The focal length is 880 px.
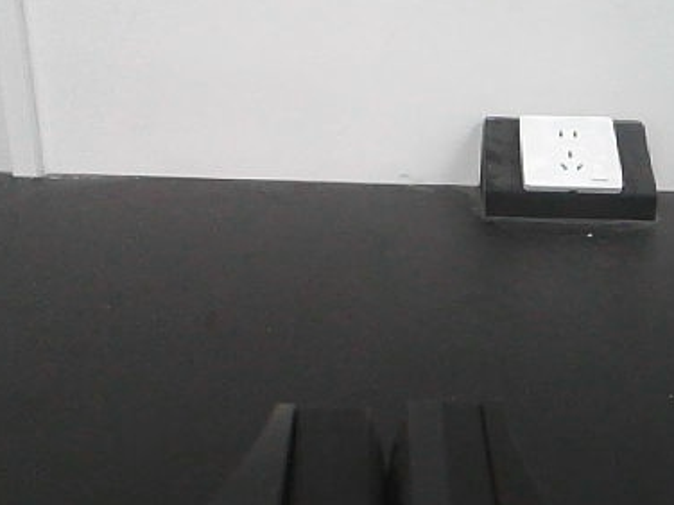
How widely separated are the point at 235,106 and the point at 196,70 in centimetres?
4.6

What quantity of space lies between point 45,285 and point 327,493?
0.550 m

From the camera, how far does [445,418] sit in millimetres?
108

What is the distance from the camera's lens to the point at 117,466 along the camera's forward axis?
16.69 inches

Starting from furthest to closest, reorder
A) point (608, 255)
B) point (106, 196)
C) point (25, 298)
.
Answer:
point (106, 196), point (608, 255), point (25, 298)

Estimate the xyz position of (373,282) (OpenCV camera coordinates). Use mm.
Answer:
(26, 20, 618)

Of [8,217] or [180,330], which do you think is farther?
[8,217]

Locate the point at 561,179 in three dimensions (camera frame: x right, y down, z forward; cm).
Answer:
(18.9, -6.1, 73.5)

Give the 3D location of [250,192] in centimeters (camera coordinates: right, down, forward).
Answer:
(-7.8, -5.4, 80.0)

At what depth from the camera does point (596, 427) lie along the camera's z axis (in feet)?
1.472

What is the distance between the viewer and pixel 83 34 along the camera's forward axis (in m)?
0.795

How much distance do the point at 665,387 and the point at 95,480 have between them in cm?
30.2

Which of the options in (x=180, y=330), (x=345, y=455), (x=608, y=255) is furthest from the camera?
(x=608, y=255)

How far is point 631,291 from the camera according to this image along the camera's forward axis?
23.83 inches

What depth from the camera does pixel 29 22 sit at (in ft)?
2.606

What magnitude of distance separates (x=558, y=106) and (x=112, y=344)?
17.96 inches

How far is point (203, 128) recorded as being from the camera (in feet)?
2.688

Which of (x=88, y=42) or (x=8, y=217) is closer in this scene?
(x=8, y=217)

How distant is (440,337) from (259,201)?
28.4 cm

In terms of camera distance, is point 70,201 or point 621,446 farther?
point 70,201

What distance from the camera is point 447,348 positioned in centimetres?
52.7

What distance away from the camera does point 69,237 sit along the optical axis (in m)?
0.697

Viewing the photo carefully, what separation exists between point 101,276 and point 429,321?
0.769 feet
